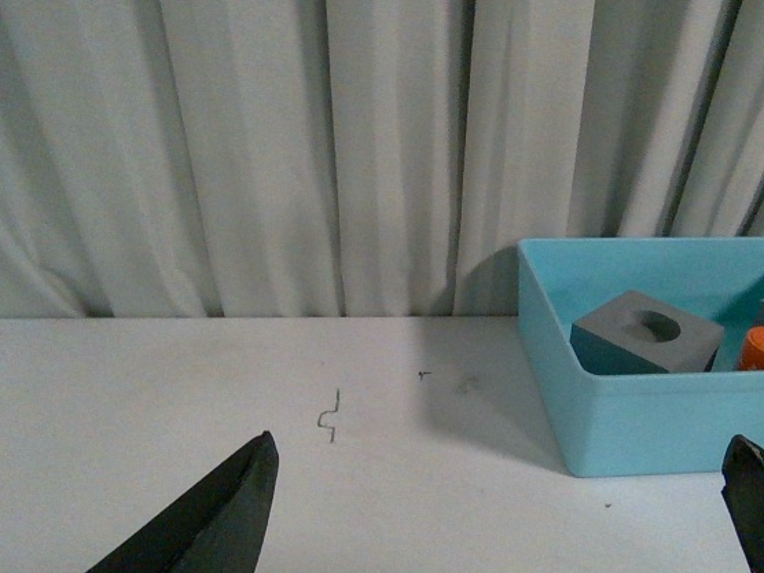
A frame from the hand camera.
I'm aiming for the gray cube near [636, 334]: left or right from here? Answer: right
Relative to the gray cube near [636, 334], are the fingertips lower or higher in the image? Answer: lower
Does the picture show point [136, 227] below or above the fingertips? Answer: above
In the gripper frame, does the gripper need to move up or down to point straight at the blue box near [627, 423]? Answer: down
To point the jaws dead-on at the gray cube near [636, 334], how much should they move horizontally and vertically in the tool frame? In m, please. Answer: right 0.156 / down 0.164
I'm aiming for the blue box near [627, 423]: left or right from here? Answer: right
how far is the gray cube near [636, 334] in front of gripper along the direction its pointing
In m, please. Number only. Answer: 0.313
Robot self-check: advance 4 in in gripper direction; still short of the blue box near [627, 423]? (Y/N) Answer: Y
